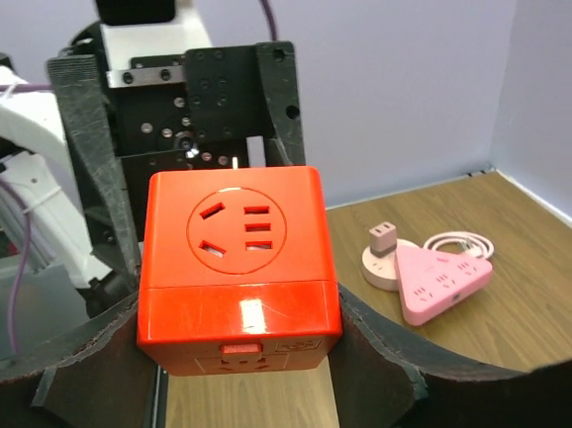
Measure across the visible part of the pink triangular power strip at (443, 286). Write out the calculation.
Physical size: about 12.1 cm
Endpoints: (399, 286), (483, 286)
Size in the image = 483 - 399 = 84 px
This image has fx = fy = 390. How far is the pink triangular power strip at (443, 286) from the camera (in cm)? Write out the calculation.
Distance from the camera = focal length * physical size / size in the image = 390 * 12.1 / 84 = 56.2 cm
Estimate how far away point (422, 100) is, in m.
0.78
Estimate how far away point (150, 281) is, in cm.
11.5
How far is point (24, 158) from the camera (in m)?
0.48
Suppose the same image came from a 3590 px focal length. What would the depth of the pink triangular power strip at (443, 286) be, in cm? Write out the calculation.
Distance from the camera = focal length * physical size / size in the image = 3590 * 12.1 / 84 = 517.1 cm
